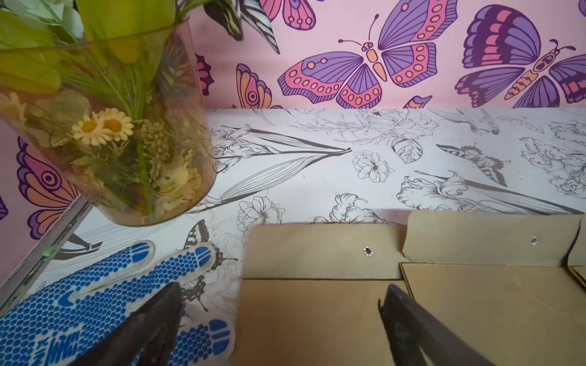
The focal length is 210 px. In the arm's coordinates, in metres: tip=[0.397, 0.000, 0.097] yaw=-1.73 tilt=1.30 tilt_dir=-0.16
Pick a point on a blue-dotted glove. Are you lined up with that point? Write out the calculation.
Blue-dotted glove: at (66, 318)
Spot straight below the gripper: (283, 342)
Gap right in the picture: about -0.171 m
Gap up in the picture: about 0.014 m
Picture right, in the arm's axes = (cos(yaw), sin(yaw)) = (cos(-1.73), sin(-1.73)) = (-0.159, -0.987)
Picture up, in the arm's axes = (-sin(yaw), cos(yaw)) = (0.987, -0.159)
Move = gap right * picture right + gap up * picture up = -0.171 * (-0.159, -0.987) + 0.014 * (0.987, -0.159) = (0.041, 0.167) m
Target = tip + move = (0.397, 0.000) + (0.041, 0.167) = (0.438, 0.167) m
Distance to move = sqrt(0.041^2 + 0.167^2) = 0.172 m
Lined up (within 0.02 m)? 0.172 >= 0.02, so no
